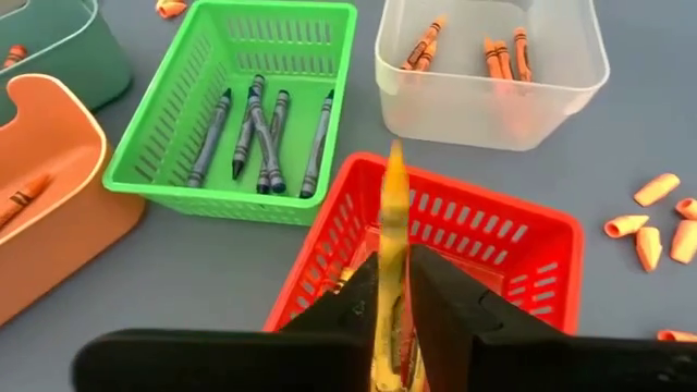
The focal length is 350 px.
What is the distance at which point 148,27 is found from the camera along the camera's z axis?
12.37 inches

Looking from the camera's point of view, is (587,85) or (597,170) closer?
(587,85)

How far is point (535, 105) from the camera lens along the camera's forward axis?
0.20 meters

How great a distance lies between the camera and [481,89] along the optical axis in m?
0.19

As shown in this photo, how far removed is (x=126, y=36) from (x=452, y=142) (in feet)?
0.97

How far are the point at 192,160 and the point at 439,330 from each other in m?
0.21

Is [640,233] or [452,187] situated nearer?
[452,187]

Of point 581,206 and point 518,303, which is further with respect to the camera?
point 581,206

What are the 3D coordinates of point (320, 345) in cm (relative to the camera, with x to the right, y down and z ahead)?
(-0.3, 1.4, 3.5)

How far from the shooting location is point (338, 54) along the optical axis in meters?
0.26

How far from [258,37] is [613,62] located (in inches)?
10.88

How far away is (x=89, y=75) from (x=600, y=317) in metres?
0.36

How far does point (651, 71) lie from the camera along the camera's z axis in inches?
10.68

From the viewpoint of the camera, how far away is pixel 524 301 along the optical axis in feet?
0.56

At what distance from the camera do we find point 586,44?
0.677 feet

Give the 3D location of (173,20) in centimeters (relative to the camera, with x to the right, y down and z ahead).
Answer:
(-16.2, -16.3, 31.8)

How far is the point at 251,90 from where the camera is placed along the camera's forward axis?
0.26m
